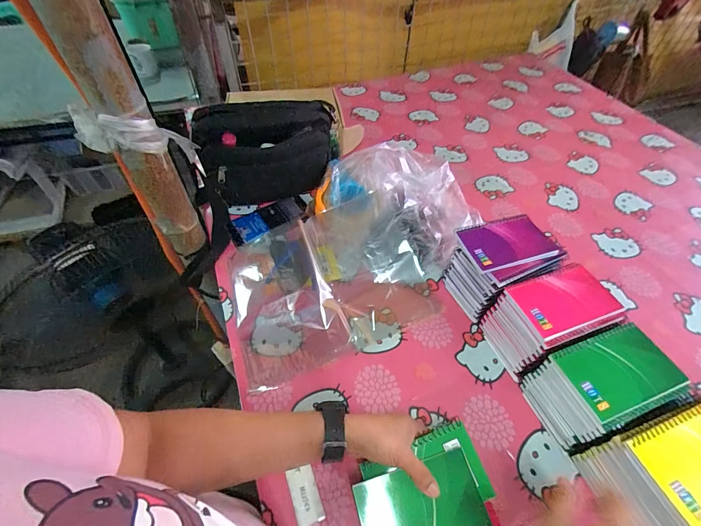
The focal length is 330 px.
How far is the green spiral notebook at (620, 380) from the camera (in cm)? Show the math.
Edge pixels: (551, 356), (687, 382)
True span ≈ 16.1 cm
Apparent span = √((687 - 551)² + (382 - 356)²) = 138 px
Distance = focal length · true span / apparent span = 330 · 16.1 / 138 = 38.5 cm
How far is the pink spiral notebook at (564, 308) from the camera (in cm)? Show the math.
Edge pixels: (504, 292), (624, 311)
True span ≈ 16.3 cm
Apparent span = √((624 - 504)² + (311 - 292)²) = 121 px
Distance = focal length · true span / apparent span = 330 · 16.3 / 121 = 44.5 cm
